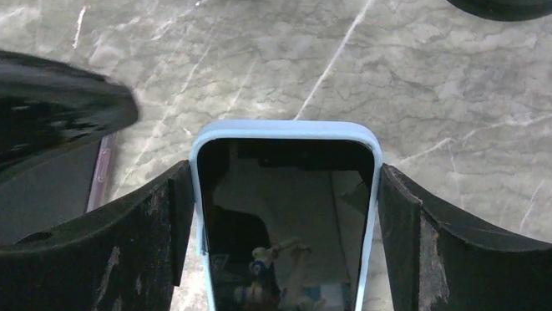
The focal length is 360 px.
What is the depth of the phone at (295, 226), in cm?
14.9
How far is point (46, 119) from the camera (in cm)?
7.6
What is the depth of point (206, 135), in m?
0.134
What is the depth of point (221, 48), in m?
0.236
